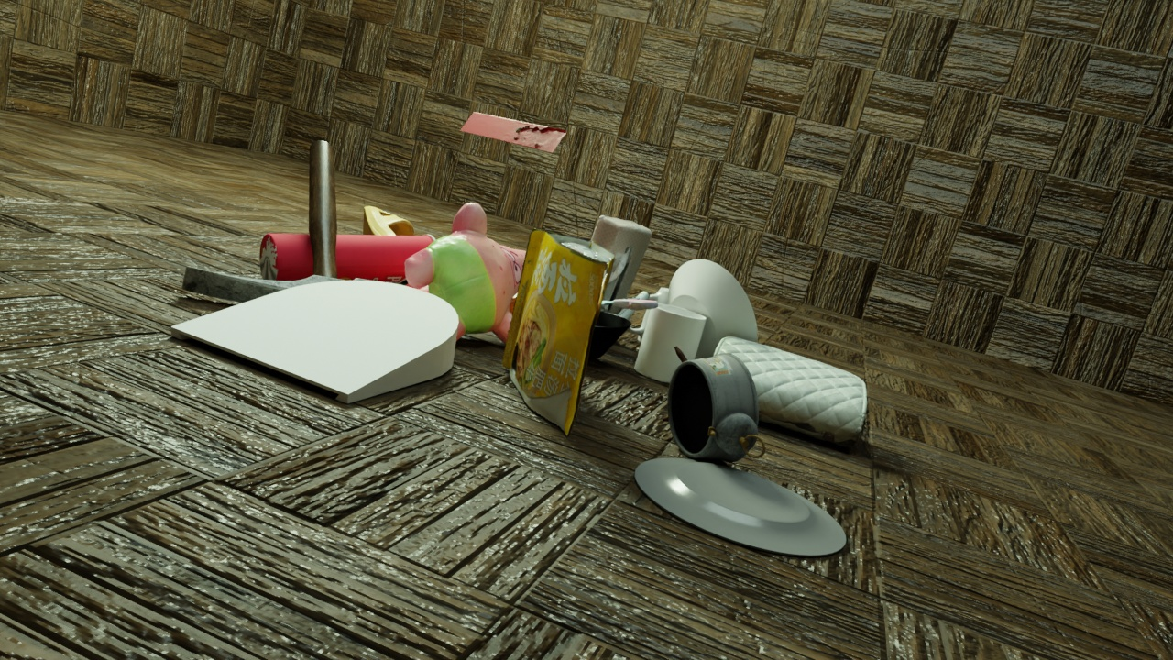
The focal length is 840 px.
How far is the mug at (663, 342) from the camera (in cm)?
113.0
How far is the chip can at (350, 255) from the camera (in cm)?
109.6
